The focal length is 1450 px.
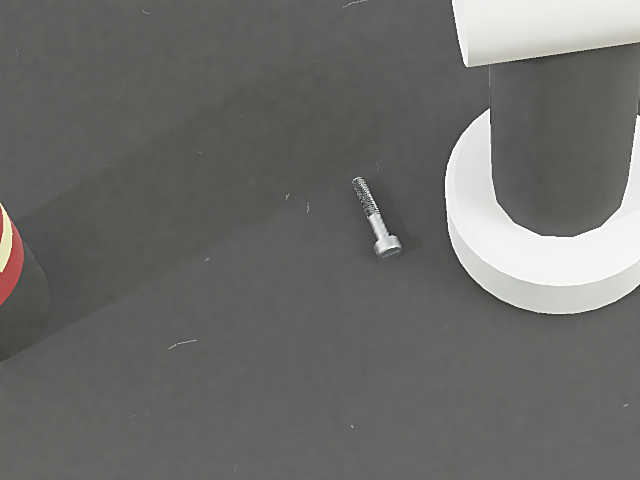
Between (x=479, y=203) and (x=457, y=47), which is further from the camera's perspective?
(x=457, y=47)

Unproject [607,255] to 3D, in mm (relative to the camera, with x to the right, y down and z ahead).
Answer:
(116, 6, 587)

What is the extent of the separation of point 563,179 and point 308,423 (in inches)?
5.86

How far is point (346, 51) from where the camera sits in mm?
692

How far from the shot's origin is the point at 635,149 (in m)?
0.61

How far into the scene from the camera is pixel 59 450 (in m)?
0.61

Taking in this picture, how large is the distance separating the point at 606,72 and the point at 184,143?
0.803 ft

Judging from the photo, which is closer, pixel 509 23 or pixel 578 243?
pixel 509 23

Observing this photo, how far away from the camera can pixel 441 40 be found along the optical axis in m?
0.69

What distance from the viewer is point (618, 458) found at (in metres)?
0.58

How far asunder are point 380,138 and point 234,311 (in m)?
0.11

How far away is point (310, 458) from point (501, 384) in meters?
0.09

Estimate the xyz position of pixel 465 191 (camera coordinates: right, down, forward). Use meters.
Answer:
(0.061, -0.020, 0.609)

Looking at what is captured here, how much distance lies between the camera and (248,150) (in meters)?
0.67

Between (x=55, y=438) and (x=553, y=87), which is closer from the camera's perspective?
(x=553, y=87)

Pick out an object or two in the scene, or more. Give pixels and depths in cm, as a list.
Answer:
- bolt [385,241]: 62.9 cm

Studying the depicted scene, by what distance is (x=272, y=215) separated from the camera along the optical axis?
65.5 centimetres

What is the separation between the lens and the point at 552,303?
0.60m
